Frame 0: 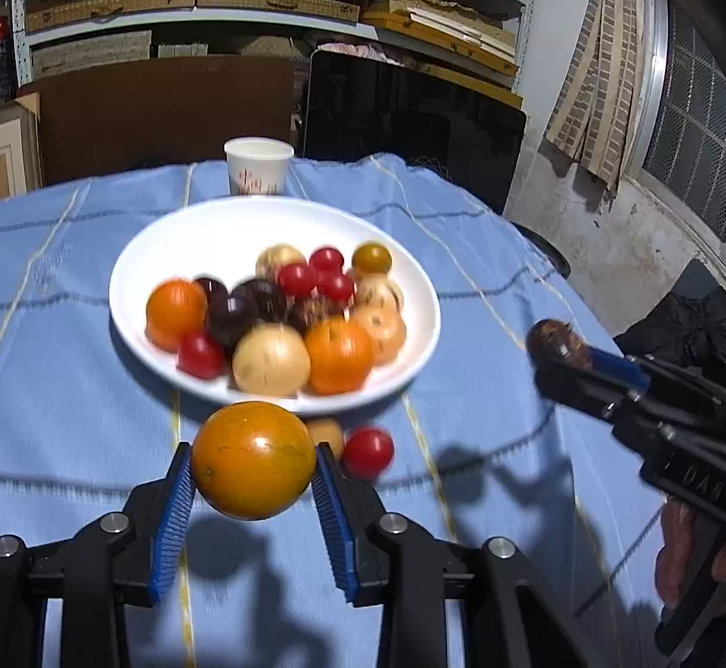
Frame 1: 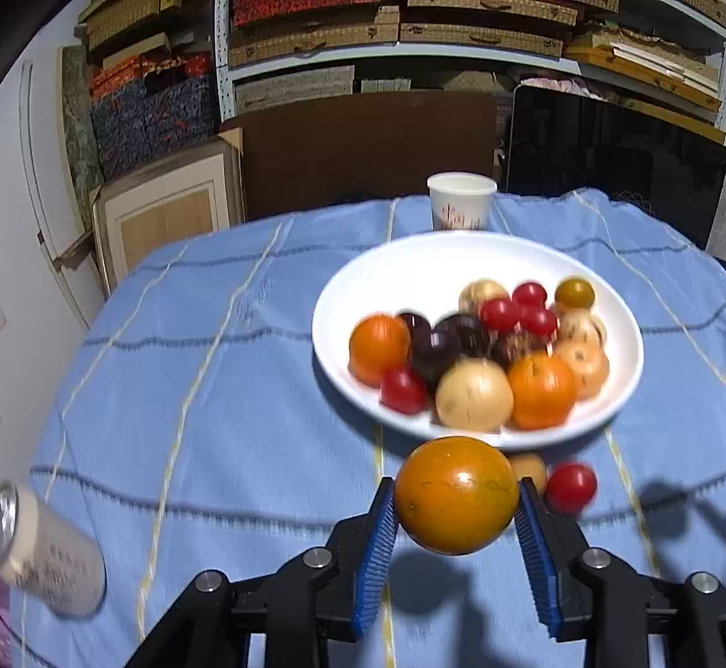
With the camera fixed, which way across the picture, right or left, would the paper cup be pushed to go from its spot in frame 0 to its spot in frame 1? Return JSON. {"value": "right"}
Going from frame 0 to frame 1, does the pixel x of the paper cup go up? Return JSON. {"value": "yes"}
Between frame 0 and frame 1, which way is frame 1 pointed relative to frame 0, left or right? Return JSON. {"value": "left"}
